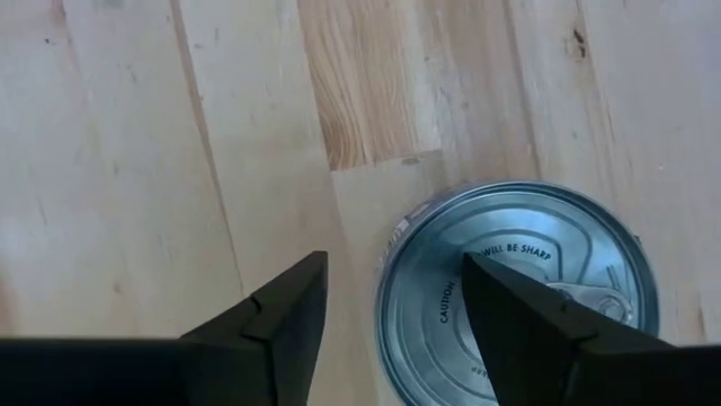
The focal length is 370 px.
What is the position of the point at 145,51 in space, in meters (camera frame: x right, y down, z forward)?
(-0.082, -0.058, 0.138)

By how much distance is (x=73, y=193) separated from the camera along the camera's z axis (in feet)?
0.46

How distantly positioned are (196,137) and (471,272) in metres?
0.11

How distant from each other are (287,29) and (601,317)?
5.23 inches

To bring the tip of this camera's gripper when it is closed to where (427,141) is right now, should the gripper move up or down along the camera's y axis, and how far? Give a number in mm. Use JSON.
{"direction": "up", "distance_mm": 42}

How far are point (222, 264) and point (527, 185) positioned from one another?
0.11 meters

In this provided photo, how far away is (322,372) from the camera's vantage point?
14.3 cm

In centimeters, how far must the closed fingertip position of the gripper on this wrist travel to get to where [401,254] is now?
0.4

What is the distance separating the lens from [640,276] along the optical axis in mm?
110

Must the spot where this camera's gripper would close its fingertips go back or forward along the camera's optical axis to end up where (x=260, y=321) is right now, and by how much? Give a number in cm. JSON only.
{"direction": "back", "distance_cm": 4.5}

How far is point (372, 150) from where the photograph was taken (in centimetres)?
13.9

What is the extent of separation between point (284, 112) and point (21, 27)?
106mm

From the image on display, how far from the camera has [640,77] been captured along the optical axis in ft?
0.45

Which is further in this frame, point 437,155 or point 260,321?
point 437,155

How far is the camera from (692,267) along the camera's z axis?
13.9cm

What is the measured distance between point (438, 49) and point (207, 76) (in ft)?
0.29

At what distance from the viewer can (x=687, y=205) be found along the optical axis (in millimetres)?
138

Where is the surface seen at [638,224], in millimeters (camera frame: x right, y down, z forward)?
(106, 8, 138)

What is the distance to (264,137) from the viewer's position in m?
0.14

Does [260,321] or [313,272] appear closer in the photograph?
[260,321]

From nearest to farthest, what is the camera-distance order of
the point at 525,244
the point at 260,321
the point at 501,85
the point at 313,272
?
the point at 260,321 < the point at 313,272 < the point at 525,244 < the point at 501,85

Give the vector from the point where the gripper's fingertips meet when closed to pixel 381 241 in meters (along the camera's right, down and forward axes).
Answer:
(-0.003, -0.004, 0.031)

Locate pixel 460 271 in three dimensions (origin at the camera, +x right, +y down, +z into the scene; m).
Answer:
(0.030, 0.020, 0.111)

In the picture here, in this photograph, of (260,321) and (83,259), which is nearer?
(260,321)

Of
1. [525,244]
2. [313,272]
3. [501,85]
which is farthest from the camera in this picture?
[501,85]

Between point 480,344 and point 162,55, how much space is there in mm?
148

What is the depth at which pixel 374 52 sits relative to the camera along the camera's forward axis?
0.14 m
